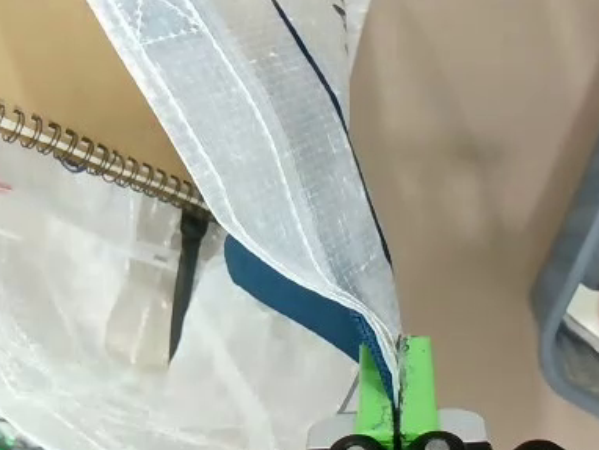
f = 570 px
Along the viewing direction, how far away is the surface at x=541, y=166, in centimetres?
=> Maybe 32.8 cm.
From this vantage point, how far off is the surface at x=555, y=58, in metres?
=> About 0.328 m from the camera.
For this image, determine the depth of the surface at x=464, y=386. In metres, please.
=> 0.331 m, roughly.
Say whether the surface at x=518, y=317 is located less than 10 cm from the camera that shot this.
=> no
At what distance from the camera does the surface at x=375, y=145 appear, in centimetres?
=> That's 35.7 cm.
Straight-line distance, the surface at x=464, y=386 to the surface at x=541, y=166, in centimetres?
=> approx 14.2 cm
